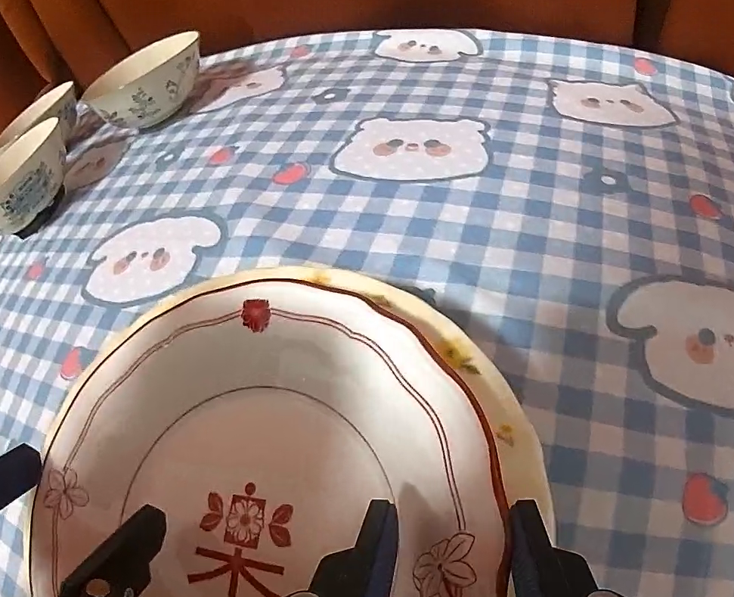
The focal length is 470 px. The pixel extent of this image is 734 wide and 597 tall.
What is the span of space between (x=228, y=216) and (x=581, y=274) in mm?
212

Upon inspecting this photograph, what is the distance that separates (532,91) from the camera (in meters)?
0.331

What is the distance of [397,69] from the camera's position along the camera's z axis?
38.6 cm

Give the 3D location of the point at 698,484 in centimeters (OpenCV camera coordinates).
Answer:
(13.1, 6.9, 14.0)

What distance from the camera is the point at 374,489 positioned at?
0.410 feet

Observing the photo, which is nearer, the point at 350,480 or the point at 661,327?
the point at 350,480

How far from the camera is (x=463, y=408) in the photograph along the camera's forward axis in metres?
0.116

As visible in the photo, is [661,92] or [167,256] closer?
[167,256]

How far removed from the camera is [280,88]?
15.82 inches

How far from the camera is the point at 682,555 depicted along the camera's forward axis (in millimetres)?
125

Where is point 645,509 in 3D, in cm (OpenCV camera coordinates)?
(10.5, 7.7, 14.0)

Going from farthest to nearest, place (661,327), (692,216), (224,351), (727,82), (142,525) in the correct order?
(727,82) → (692,216) → (661,327) → (224,351) → (142,525)

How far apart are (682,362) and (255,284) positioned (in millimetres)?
183

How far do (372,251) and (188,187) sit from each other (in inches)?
6.75

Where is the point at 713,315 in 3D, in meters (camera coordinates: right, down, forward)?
(0.169, 0.000, 0.185)

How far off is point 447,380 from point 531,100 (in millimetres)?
285

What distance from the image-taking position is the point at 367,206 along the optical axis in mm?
268

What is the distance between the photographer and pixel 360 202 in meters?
0.272

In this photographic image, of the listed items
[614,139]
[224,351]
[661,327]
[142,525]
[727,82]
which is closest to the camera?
[142,525]

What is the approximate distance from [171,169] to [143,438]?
26.7 centimetres

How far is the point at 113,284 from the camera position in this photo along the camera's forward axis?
0.920 ft

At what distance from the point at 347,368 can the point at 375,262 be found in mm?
108
